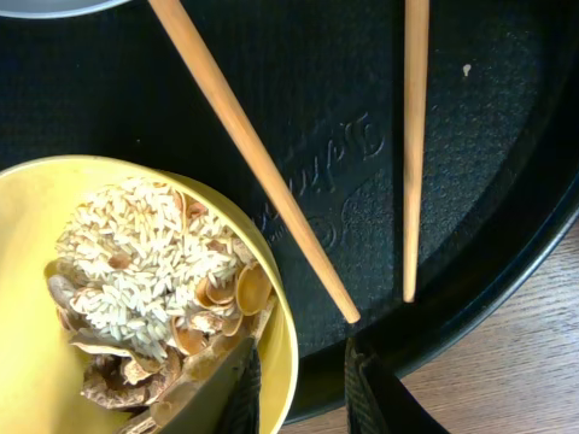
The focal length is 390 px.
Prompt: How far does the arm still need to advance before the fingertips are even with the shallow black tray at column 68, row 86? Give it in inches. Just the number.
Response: 3.5

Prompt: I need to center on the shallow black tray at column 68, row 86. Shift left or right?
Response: left

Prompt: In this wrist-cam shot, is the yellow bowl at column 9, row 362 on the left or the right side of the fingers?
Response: left

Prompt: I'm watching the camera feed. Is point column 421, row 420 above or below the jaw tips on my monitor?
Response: below

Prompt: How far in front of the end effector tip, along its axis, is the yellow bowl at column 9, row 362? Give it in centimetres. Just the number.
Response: 4.3

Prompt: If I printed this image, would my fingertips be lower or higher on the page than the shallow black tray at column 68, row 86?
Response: lower

